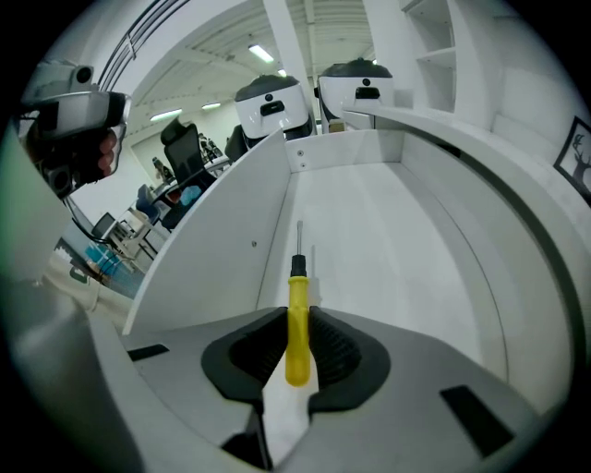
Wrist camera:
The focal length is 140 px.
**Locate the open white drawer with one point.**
<243, 217>

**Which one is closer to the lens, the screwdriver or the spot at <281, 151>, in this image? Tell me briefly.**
Going with the screwdriver.

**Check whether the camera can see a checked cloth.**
no

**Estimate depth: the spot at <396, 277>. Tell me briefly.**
Around 14 cm.

